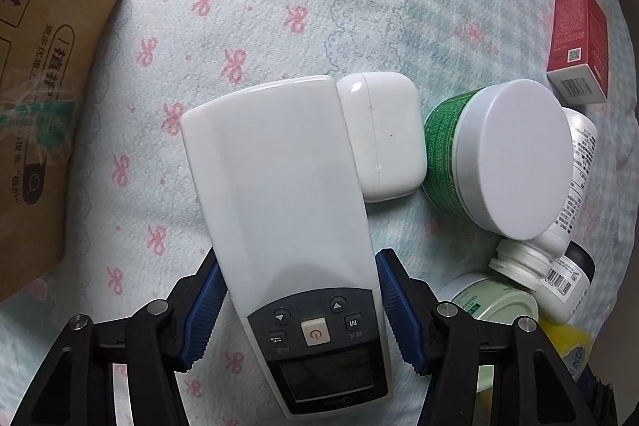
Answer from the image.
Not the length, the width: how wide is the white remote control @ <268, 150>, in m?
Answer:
0.056 m
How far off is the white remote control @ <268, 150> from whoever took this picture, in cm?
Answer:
About 9.8 cm.
